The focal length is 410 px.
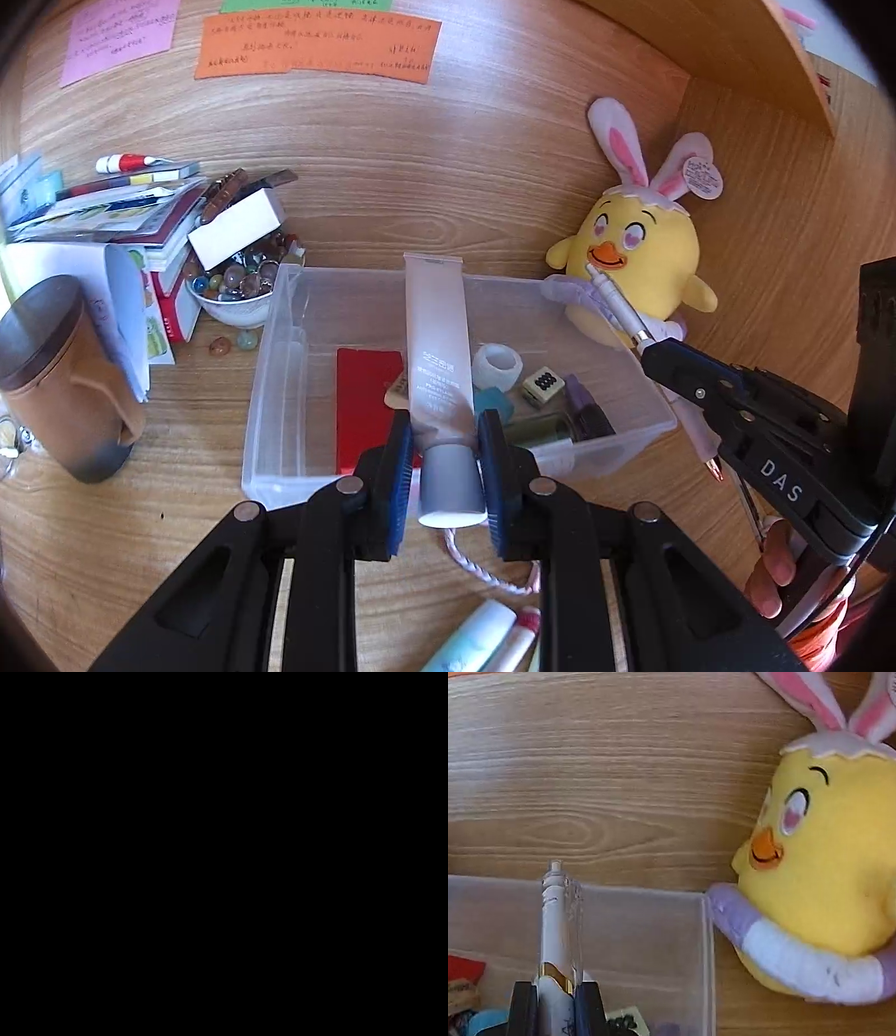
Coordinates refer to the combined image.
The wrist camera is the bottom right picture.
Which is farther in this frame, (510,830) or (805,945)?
(510,830)

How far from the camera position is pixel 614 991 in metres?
0.278

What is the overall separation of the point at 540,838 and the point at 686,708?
0.178m

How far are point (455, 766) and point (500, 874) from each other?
4.61 inches

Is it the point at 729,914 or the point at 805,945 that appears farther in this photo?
the point at 729,914

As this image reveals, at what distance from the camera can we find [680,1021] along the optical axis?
256 millimetres

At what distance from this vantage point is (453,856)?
36.9 cm

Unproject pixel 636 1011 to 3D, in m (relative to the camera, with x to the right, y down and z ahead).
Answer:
(-0.019, 0.098, 0.242)

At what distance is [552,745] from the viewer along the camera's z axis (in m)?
0.330

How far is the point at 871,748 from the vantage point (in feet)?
0.750

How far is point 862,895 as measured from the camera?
21.3cm

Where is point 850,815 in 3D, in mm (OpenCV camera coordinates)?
(103, -23, 217)

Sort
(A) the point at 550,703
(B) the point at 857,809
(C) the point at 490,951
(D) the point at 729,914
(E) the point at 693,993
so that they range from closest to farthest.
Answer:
(B) the point at 857,809
(D) the point at 729,914
(E) the point at 693,993
(C) the point at 490,951
(A) the point at 550,703

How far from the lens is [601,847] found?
375mm

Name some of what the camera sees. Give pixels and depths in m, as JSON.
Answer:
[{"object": "plush chick", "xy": [843, 867], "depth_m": 0.216}, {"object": "white click pen", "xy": [555, 986], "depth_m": 0.115}]

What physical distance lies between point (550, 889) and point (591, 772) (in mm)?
211

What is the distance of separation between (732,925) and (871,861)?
0.299ft

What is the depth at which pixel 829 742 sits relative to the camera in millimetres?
248
